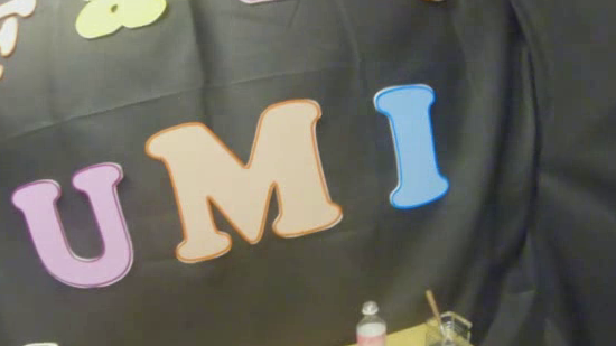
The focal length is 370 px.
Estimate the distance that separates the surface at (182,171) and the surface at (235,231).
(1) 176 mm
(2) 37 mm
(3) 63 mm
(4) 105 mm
1
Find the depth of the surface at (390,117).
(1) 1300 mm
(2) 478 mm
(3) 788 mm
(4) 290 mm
3
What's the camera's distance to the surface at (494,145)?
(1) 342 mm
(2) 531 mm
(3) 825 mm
3
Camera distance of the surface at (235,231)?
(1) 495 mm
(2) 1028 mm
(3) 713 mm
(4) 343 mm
3
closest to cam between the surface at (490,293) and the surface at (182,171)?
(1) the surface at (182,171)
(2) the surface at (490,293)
1
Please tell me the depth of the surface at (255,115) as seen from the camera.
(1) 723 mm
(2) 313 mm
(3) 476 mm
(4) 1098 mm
1
